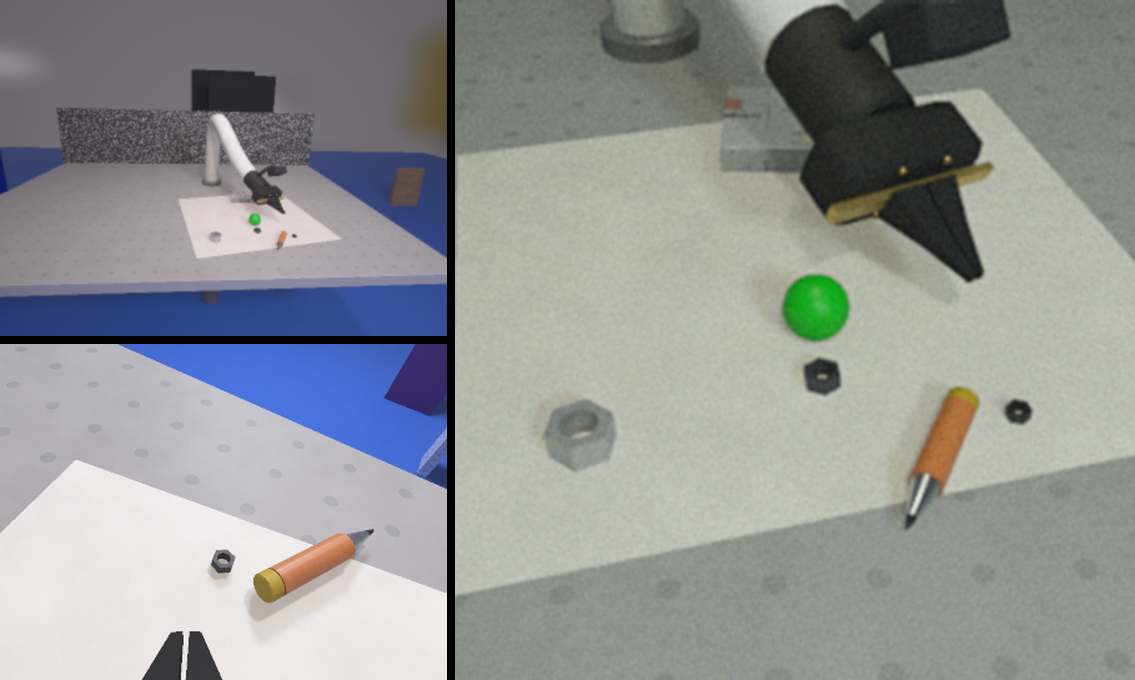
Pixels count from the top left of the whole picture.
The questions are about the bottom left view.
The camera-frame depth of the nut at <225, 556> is 188 millimeters.
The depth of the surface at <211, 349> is 1932 millimeters.
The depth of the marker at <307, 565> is 174 millimeters.
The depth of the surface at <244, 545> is 200 millimeters.
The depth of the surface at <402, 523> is 236 millimeters.
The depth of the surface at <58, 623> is 148 millimeters.
